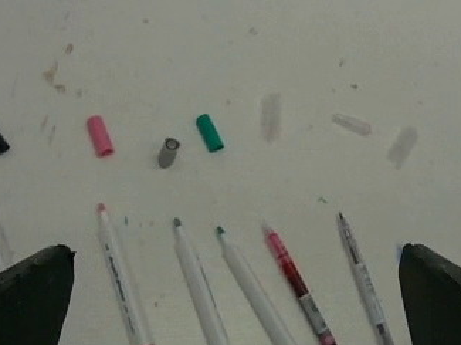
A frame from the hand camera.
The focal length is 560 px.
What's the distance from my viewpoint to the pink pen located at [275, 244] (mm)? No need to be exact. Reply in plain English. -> Its depth is about 427 millimetres.
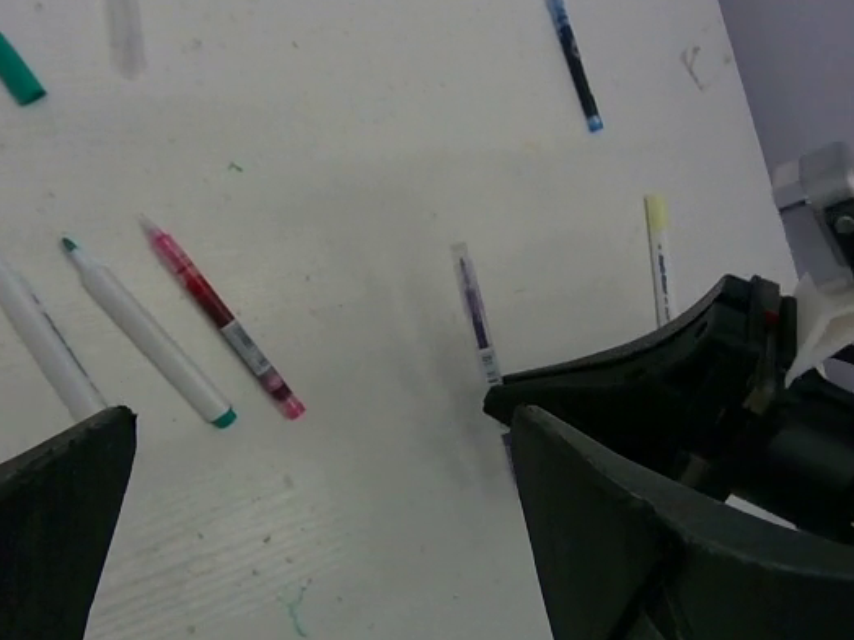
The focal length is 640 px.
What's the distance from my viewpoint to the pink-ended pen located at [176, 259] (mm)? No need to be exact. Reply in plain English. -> Its depth is about 301 millimetres.
